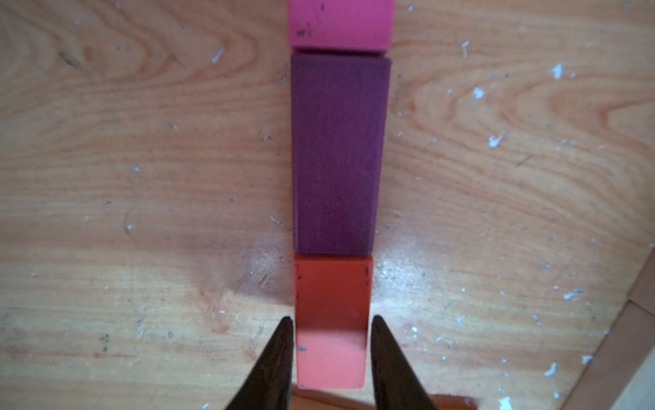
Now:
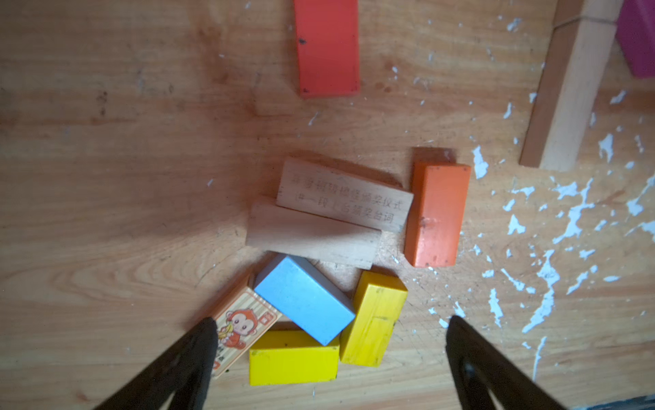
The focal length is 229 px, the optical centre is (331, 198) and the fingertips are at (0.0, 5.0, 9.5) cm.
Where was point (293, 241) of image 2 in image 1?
out of view
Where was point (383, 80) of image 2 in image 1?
[399, 338]
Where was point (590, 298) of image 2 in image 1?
out of view
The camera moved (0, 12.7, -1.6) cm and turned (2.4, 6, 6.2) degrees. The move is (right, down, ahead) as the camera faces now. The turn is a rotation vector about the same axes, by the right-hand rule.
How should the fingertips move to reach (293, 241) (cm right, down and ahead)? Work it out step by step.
Match in image 1: out of view, so can't triangulate
Estimated depth ≈ 13.0 cm
Right of the camera ≈ -2.1 cm
Down from the camera ≈ 2.3 cm
Offset = (right, down, depth) − fingertips = (-2.1, 2.3, 13.0) − (0.0, 5.0, 9.5) = (-2.1, -2.7, 3.5) cm
Between the fingers? no
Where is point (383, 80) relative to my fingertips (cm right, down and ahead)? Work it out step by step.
Match in image 1: (399, 338)
Lens distortion: small
Corrected for the turn = (399, 338) rotated by (-2.4, -6, -6.2) degrees = (390, 340)
Parallax in y = 340 − 80 = 260 px
Pixels from centre = 340 − 198 = 142 px
Depth = (focal length × move down − pixels from centre × move ahead) / parallax = (229 × 12.7 − 142 × (-1.6)) / 260 = (2908.3 − (-227.2)) / 260 = 3135.5 / 260 = 12.1 cm
Right of the camera ≈ 2.7 cm
Down from the camera ≈ -5.8 cm
Offset = (right, down, depth) − fingertips = (2.7, -5.8, 12.1) − (0.0, 5.0, 9.5) = (2.7, -10.8, 2.6) cm
Between the fingers? no
